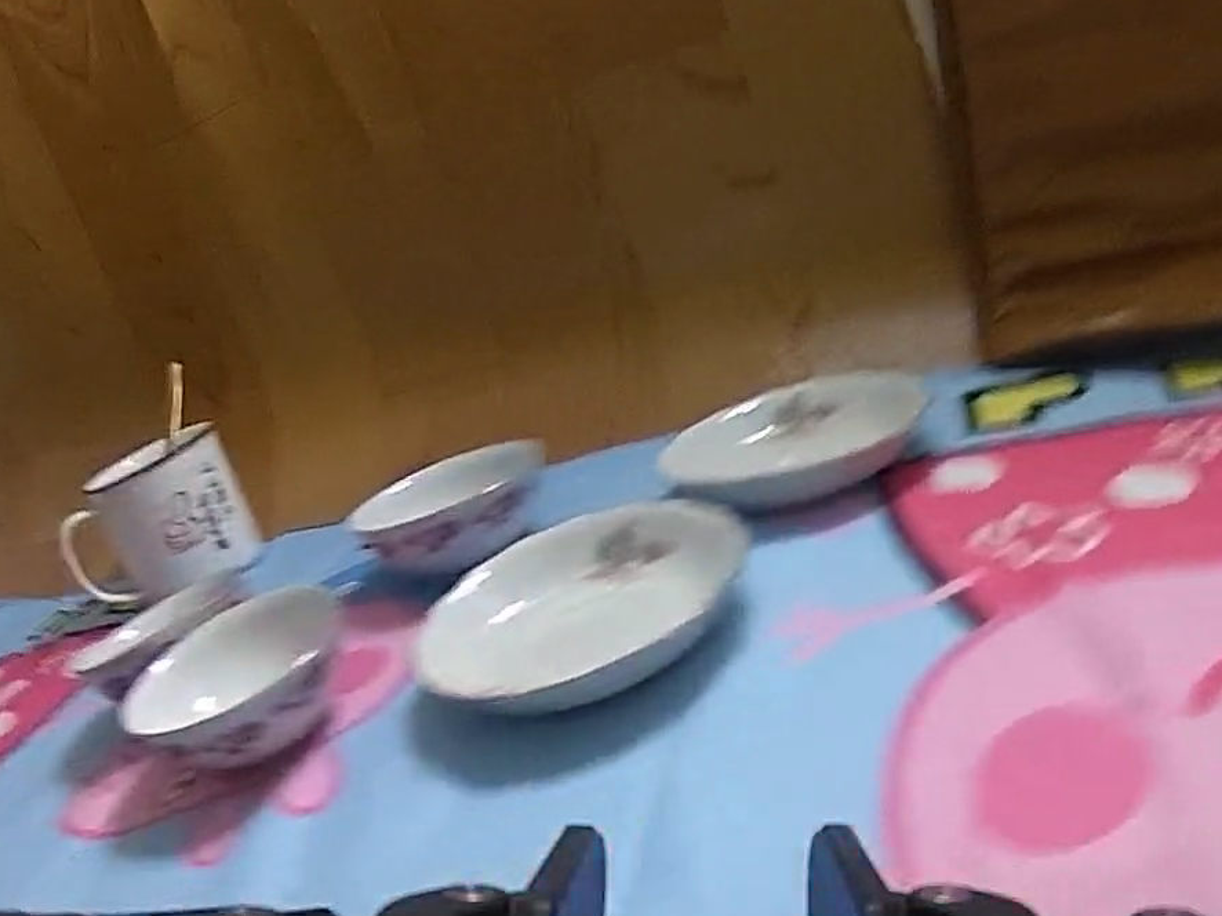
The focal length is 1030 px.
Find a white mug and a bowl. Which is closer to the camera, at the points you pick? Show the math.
White mug: pixel (177, 522), depth ≈ 52.9 cm
Bowl: pixel (437, 522), depth ≈ 40.3 cm
Comparison: 40.3 < 52.9
Answer: bowl
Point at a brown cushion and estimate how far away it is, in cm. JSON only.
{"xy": [1219, 98], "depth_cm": 42.0}
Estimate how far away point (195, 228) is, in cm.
56.9
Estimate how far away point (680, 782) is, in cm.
27.3
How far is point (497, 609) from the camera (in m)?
0.37
